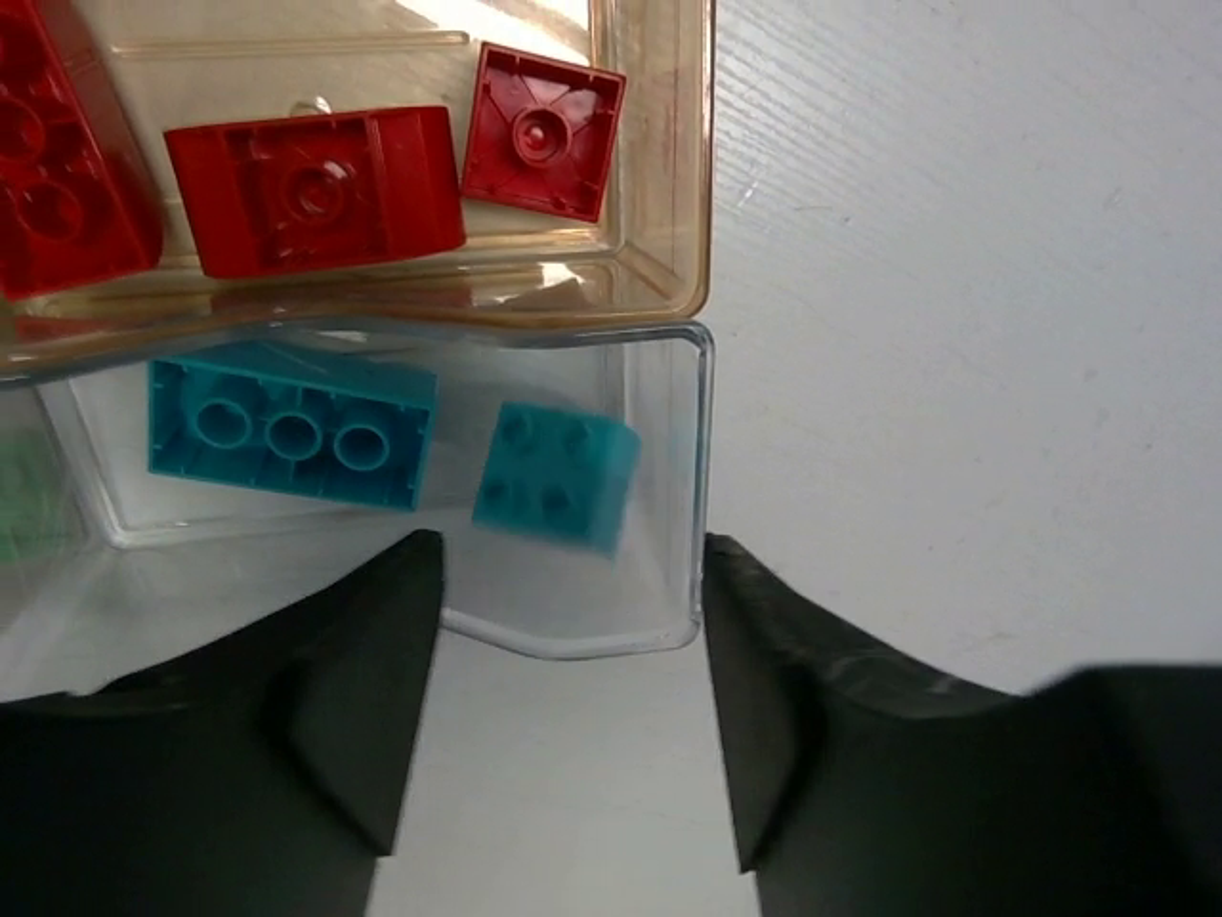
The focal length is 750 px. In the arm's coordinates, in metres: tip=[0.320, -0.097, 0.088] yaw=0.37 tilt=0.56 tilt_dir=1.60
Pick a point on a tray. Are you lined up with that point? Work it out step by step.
Tray: pixel (697, 211)
Going straight down, the gripper lands at: (545, 483)
Offset right in the picture ≈ 0.026 m
Offset up in the picture ≈ 0.064 m
Picture right, in the arm's axes = (cos(yaw), sin(yaw)) = (cos(0.37), sin(0.37)) = (0.932, 0.362)
Picture up, in the arm's axes = (-sin(yaw), cos(yaw)) = (-0.362, 0.932)
Move = offset right × picture right + offset up × picture up = 0.026 × (0.932, 0.362) + 0.064 × (-0.362, 0.932) = (0.001, 0.069) m
Target = tip + move = (0.320, -0.097) + (0.001, 0.069) = (0.321, -0.028) m
Length of the move = √(0.001² + 0.069²) = 0.069 m
Lined up (within 0.02 m)? 0.069 ≥ 0.02, so no
